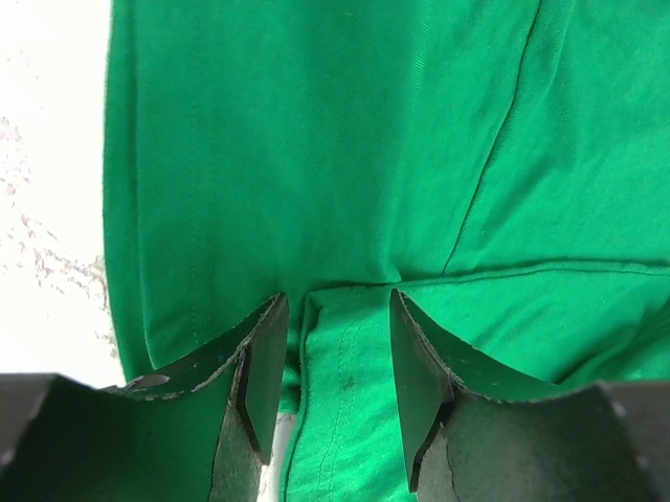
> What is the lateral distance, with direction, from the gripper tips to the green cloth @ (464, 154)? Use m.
0.049 to the right
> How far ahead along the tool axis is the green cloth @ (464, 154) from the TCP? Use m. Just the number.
0.048
